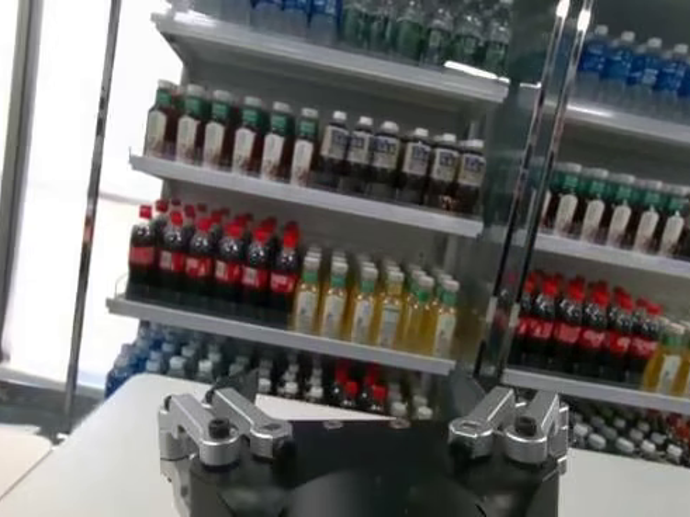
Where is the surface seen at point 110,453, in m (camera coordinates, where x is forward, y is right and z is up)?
(0.463, -0.242, -0.200)

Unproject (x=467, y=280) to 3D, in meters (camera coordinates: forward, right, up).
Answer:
(1.198, 0.314, -0.056)

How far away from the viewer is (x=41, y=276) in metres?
1.73

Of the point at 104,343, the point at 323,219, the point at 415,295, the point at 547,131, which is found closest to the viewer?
the point at 547,131

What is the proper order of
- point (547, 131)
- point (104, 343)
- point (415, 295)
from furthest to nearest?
point (104, 343), point (415, 295), point (547, 131)

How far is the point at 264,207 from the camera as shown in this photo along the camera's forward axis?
141.1cm

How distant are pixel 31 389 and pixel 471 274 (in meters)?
1.71

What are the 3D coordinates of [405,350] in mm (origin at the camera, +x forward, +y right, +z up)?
(1193, 155, -237)

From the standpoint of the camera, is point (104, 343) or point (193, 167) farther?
point (104, 343)

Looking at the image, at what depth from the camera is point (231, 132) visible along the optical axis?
1.13 m

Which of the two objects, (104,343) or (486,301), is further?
(104,343)

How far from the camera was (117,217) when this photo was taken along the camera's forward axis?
161.9 cm

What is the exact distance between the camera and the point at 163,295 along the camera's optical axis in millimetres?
1135

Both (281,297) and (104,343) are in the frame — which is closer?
(281,297)

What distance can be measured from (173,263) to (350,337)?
1.564 ft

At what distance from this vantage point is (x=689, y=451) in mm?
1266

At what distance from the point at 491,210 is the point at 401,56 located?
17.25 inches

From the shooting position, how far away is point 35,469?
16.36 inches

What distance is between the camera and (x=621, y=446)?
48.94 inches

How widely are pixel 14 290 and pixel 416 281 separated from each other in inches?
60.92

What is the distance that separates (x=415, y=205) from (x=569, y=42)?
0.49 meters

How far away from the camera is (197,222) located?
113.5 cm

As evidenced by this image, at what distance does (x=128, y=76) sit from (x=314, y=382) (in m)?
1.20
